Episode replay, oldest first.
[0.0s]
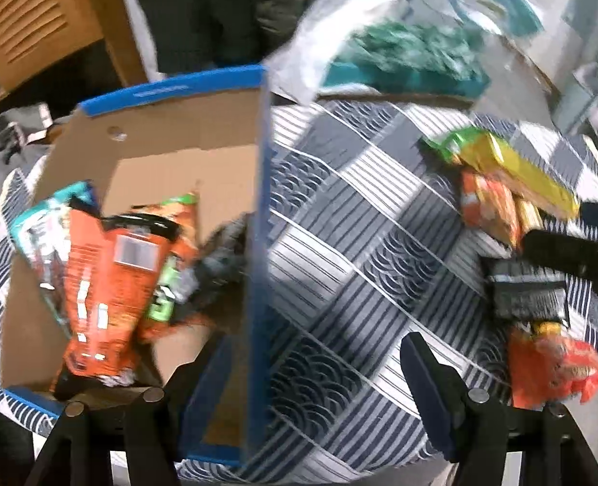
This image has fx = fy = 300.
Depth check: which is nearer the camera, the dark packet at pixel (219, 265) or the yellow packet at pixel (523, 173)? The dark packet, I think.
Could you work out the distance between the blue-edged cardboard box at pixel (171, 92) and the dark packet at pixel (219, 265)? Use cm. Somewhere around 19.3 centimeters.
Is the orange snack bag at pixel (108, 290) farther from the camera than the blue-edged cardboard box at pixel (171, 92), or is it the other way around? That's the blue-edged cardboard box.
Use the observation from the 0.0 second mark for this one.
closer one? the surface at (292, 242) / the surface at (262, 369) The surface at (262, 369) is nearer the lens.
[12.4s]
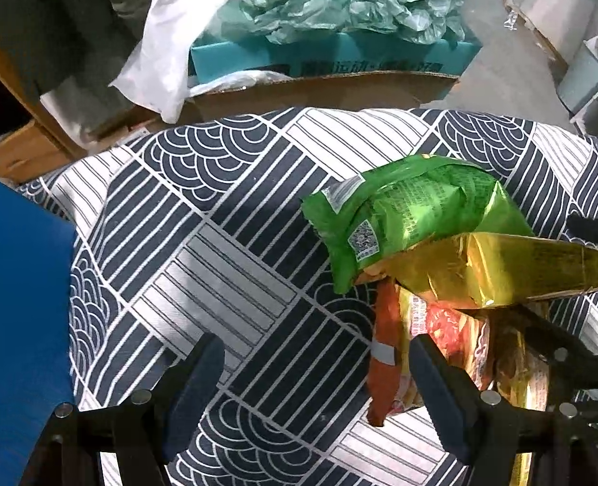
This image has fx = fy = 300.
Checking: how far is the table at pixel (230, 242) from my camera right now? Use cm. I'd say 17.3 centimeters.
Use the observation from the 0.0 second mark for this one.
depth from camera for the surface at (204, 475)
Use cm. I'd estimate 18.7 centimeters.
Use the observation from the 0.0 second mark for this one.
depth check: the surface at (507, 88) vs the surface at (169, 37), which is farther the surface at (507, 88)
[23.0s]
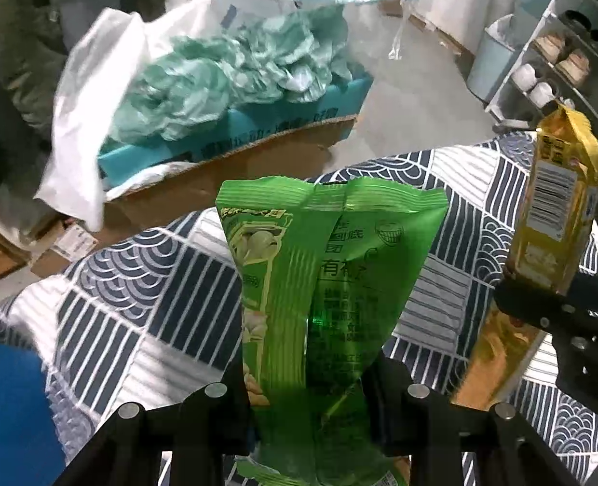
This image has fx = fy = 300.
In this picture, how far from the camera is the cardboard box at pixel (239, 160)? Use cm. Estimated at 34.4 centimeters.
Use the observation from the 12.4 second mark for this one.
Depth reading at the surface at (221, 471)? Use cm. Approximately 13.2 centimeters.
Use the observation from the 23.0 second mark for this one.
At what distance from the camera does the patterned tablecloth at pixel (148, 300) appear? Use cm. About 18.5 centimeters.
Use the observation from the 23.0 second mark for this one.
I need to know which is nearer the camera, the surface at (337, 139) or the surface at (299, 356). It's the surface at (299, 356).
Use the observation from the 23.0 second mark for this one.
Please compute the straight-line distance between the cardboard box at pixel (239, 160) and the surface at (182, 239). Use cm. My estimate is 17.5 centimeters.
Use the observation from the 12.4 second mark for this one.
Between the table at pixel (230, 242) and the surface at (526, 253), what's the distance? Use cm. Estimated: 15.9 centimeters.
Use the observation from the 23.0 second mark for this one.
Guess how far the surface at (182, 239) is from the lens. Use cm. It's roughly 19.8 centimeters from the lens.
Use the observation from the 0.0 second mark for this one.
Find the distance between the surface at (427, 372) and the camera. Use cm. Roughly 8.1 centimeters from the viewpoint.
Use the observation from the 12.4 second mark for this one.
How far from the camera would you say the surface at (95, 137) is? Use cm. 50.7 centimeters or so.
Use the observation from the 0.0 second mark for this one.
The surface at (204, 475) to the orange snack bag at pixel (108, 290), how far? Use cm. roughly 17.5 centimeters
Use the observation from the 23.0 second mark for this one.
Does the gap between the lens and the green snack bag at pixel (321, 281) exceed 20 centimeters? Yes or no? no
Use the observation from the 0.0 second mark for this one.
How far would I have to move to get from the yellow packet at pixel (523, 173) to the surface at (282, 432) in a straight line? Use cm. They're about 34.8 centimeters apart.
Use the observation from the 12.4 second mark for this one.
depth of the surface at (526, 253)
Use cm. 10.4 centimeters.
